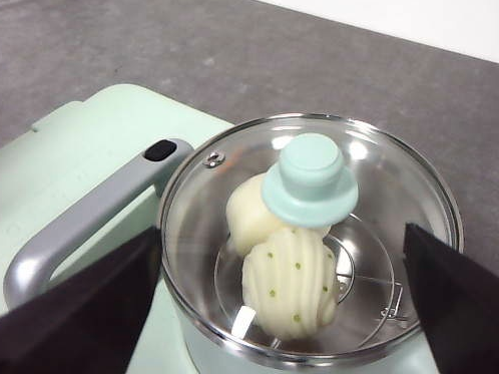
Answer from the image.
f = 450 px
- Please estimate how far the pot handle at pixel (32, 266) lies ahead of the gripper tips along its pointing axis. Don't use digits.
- nine centimetres
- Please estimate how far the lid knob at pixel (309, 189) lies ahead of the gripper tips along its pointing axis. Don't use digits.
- eight centimetres
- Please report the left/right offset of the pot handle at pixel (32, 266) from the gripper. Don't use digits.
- left thirteen centimetres
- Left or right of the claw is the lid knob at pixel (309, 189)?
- right
